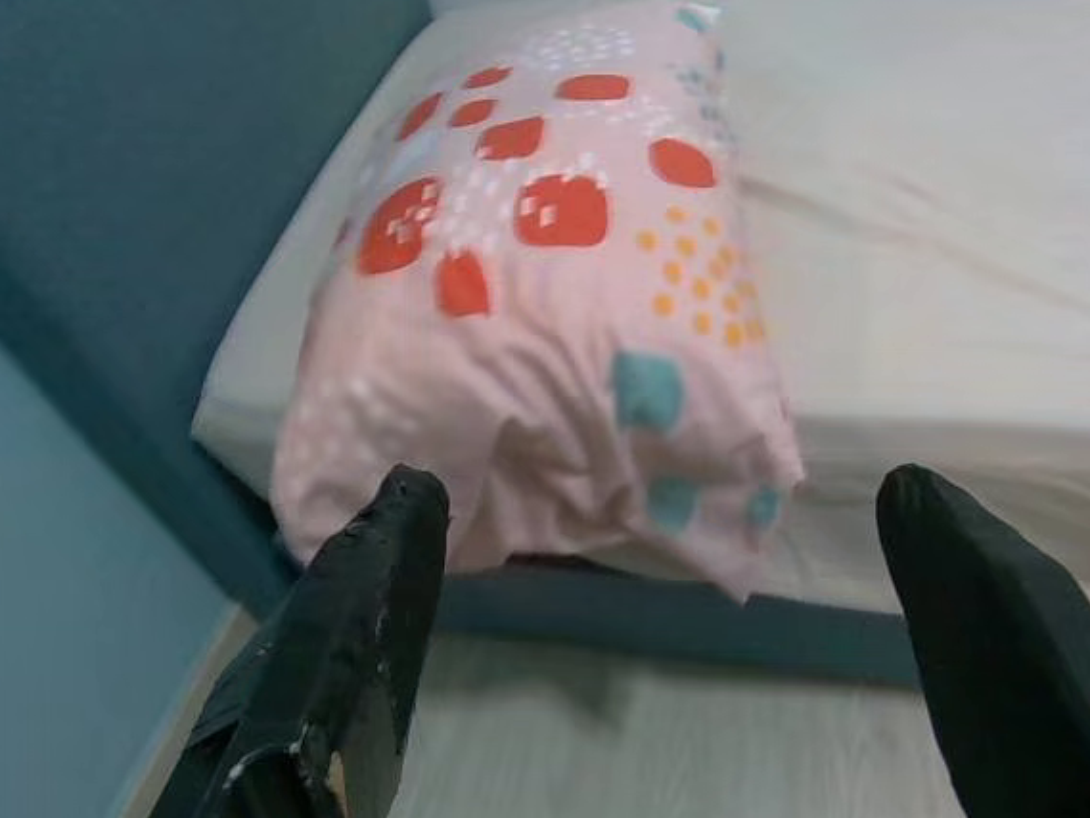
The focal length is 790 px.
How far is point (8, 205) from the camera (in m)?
0.549
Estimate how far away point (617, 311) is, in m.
0.476
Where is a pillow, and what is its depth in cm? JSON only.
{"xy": [539, 332], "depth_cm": 47.5}
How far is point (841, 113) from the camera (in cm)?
83.5
